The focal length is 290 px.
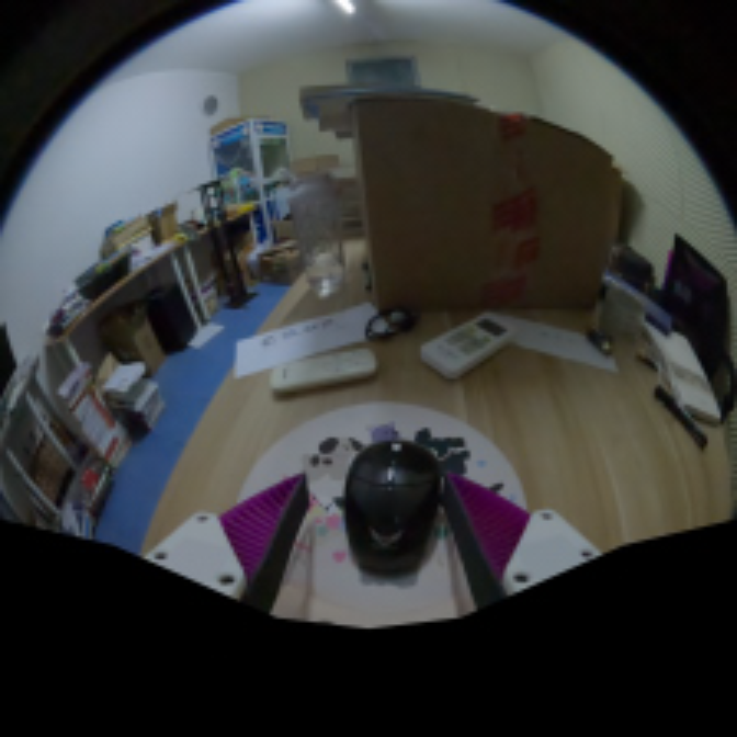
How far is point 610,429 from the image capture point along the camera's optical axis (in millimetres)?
216

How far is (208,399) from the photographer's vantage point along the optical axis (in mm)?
1379

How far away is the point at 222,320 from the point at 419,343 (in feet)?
7.136

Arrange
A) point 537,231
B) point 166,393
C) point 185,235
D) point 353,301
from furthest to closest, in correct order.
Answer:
1. point 185,235
2. point 166,393
3. point 353,301
4. point 537,231

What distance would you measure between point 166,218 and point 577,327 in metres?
2.630

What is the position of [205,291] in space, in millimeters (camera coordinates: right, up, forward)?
(-1443, 678, 2186)

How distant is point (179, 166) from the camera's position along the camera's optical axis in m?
1.860

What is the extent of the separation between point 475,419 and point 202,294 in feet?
8.072

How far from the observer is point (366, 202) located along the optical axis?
12.57 inches

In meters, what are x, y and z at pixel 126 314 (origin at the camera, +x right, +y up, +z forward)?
(-1.689, 0.374, 1.425)

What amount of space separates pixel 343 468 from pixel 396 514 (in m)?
0.092

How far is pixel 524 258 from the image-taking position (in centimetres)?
35.2

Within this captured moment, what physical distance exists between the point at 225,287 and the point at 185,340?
857mm

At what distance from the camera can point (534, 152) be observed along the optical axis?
0.247 m

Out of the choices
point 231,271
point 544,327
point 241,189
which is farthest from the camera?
point 241,189

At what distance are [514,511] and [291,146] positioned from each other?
4090 mm

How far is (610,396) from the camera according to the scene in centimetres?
25.0

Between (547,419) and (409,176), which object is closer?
(547,419)

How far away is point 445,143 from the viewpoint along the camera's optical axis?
26.0cm

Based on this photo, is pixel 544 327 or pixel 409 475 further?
pixel 544 327

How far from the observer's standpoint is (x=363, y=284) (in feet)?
1.744

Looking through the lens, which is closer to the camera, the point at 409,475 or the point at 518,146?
the point at 409,475

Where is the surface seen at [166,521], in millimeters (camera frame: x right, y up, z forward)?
(-191, -145, 187)
